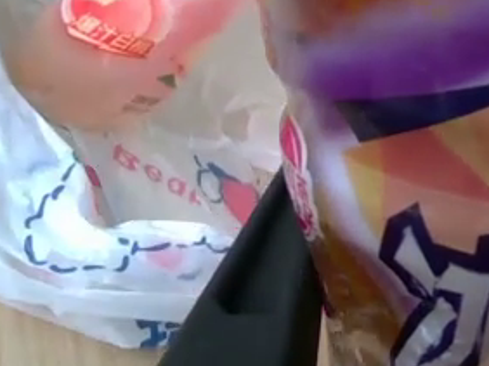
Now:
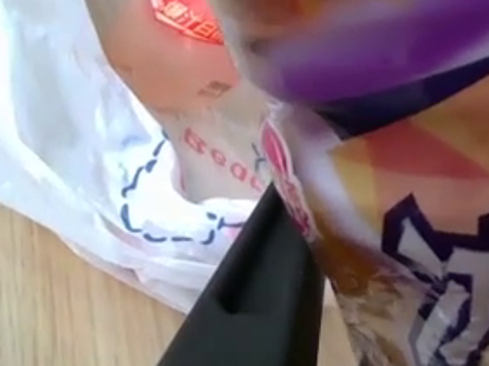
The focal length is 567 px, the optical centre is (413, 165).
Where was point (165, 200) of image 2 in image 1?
[73, 228]
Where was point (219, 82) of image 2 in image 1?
[145, 96]
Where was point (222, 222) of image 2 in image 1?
[136, 247]
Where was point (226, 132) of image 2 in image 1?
[162, 146]
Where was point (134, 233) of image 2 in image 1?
[39, 266]
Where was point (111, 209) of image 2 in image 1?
[13, 242]
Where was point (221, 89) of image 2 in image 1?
[147, 103]
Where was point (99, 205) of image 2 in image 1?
out of view
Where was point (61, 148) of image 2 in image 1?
out of view
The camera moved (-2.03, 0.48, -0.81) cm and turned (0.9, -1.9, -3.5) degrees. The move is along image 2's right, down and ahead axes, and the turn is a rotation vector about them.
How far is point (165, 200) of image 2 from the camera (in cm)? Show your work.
In image 1: (73, 228)
Lens distortion: small
With the camera's turn undone = (73, 228) rotated by (-0.9, 1.9, 3.5) degrees = (94, 216)
Disparity in x = 94 - 165 = -71 px
Pixels from centre = 94 - 413 = -319 px
Depth = (focal length · move right - pixels from centre · move ahead) / disparity = (567 · (-2.03) - (-319) · (-0.81)) / (-71) = (-1151.01 - 258.39) / (-71) = -1409.4 / (-71) = 19.9 cm
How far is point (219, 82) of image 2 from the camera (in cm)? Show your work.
In image 1: (145, 96)
Lens distortion: small
With the camera's turn undone = (145, 96) rotated by (-0.9, 1.9, 3.5) degrees = (172, 91)
Disparity in x = 172 - 219 = -47 px
Pixels from centre = 172 - 413 = -241 px
Depth = (focal length · move right - pixels from centre · move ahead) / disparity = (567 · (-2.03) - (-241) · (-0.81)) / (-47) = (-1151.01 - 195.21) / (-47) = -1346.22 / (-47) = 28.6 cm
